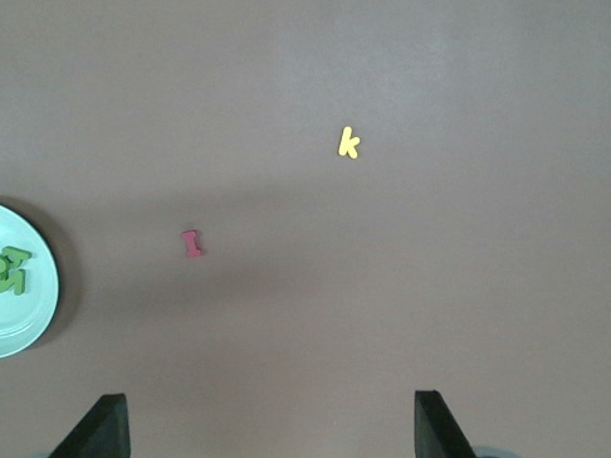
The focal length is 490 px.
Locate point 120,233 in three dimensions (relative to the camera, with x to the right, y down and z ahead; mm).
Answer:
(-224, 5, 587)

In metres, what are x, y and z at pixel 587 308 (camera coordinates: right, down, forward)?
(0.356, 0.101, 0.612)

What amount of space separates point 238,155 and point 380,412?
37.6 cm

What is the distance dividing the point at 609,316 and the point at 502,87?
321 mm

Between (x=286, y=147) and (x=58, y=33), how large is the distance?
11.29 inches

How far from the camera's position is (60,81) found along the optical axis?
1.808 feet

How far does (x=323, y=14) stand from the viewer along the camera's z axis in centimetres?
54.0

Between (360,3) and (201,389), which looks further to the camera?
(201,389)

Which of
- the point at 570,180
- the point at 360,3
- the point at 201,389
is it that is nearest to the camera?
the point at 360,3

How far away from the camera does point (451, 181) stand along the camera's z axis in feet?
1.898

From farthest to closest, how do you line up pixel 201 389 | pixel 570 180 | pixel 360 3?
pixel 201 389
pixel 570 180
pixel 360 3

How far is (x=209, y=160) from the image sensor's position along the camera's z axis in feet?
1.873

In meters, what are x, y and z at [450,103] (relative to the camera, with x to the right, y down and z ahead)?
(0.168, -0.145, 0.561)

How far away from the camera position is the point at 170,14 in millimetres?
538

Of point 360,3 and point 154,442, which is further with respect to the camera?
point 154,442

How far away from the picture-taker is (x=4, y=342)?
23.26 inches

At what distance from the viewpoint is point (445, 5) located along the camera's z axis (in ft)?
1.770

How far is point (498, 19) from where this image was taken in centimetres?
54.3

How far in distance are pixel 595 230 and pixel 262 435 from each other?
0.495 metres

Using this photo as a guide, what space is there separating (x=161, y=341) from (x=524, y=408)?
1.572 feet

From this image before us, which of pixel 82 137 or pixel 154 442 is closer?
pixel 82 137

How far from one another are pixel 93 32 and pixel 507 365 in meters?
0.643

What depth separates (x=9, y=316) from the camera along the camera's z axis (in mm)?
596
